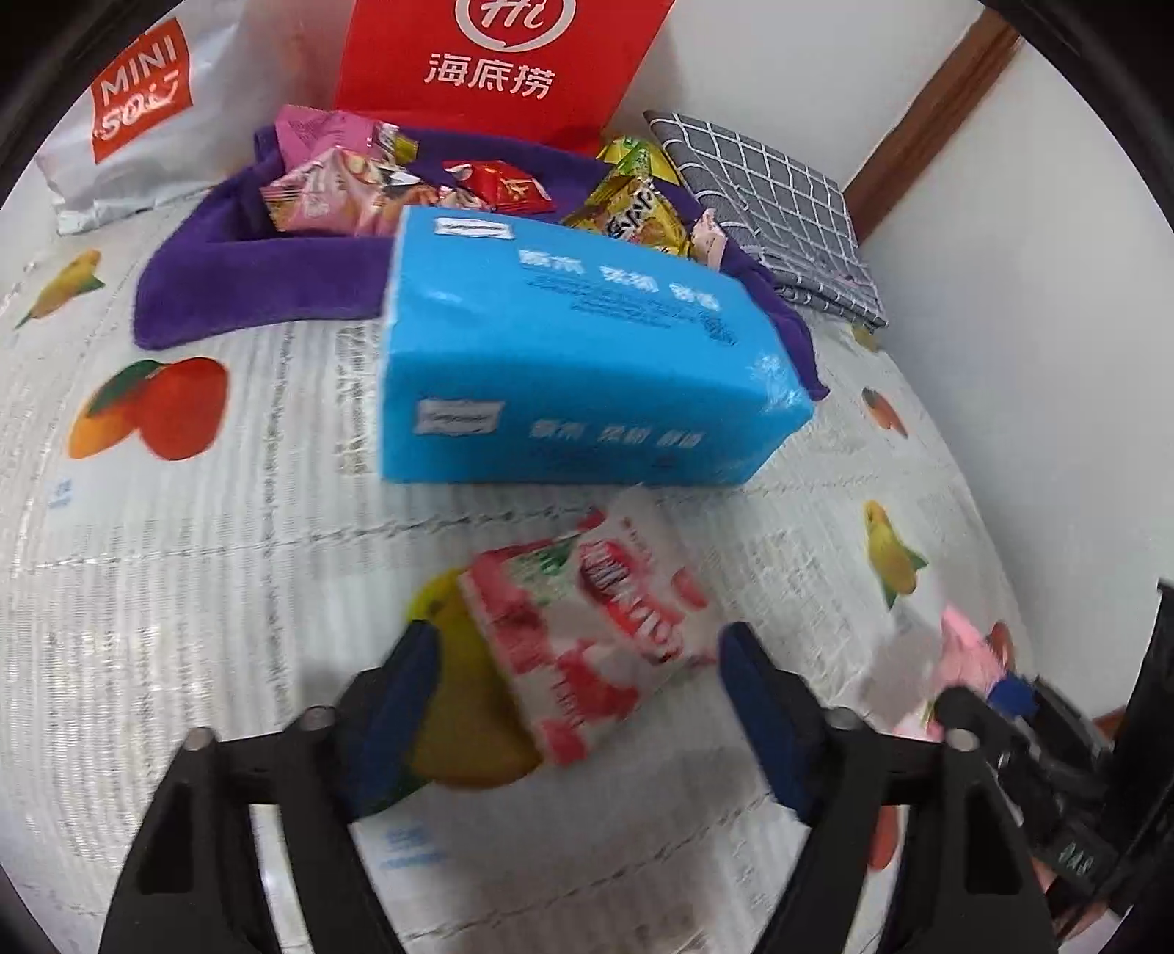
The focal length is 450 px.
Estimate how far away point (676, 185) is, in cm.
32.3
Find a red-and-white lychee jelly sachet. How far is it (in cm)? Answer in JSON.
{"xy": [593, 617], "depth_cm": 11.9}
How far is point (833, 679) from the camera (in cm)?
16.2
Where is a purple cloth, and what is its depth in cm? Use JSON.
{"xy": [226, 273], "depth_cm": 11.9}
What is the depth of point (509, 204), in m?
0.242
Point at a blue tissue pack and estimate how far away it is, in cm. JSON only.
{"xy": [544, 352], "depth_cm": 11.2}
